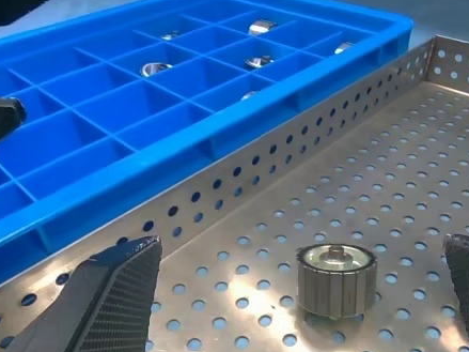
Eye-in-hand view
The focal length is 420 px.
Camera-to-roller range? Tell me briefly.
Roughly 0.194 metres from the viewpoint.
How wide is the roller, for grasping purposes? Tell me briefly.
The roller: about 0.037 metres.
